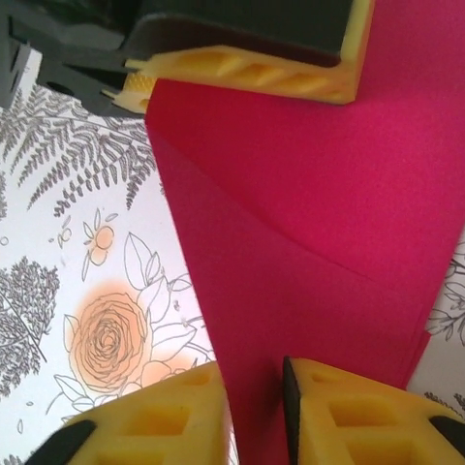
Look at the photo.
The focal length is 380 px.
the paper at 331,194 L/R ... right
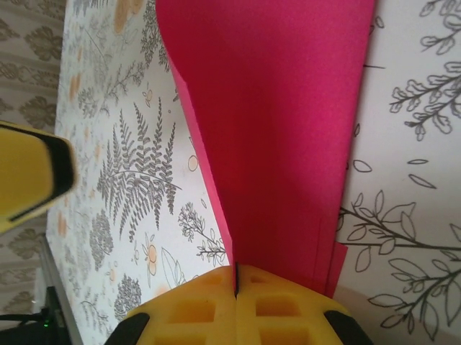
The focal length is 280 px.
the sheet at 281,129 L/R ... right
